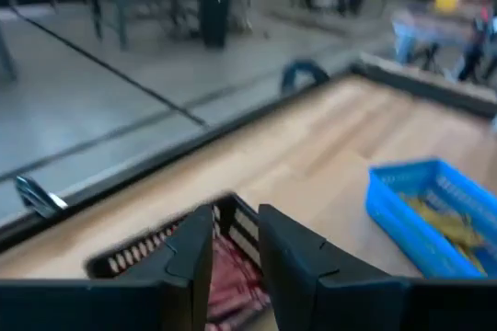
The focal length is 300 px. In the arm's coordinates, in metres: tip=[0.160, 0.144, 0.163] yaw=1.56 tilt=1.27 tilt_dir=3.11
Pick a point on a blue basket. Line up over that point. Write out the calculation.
Blue basket: pixel (427, 179)
Where the gripper would land: below the image
Error right in the image ≈ 0.276 m
Error up in the image ≈ 0.214 m
Image right, in the arm's axes = (cos(yaw), sin(yaw)) = (cos(1.56), sin(1.56)) = (0.011, 1.000)
Image up, in the arm's axes = (-sin(yaw), cos(yaw)) = (-1.000, 0.011)
Move = error right * image right + error up * image up = 0.276 * (0.011, 1.000) + 0.214 * (-1.000, 0.011) = (-0.211, 0.278) m
Goal = tip + move = (0.160, 0.144) + (-0.211, 0.278) = (-0.051, 0.422) m
Distance to move = sqrt((-0.211)^2 + 0.278^2) = 0.349 m
Lined up already (within 0.02 m)? 0.349 >= 0.02, so no
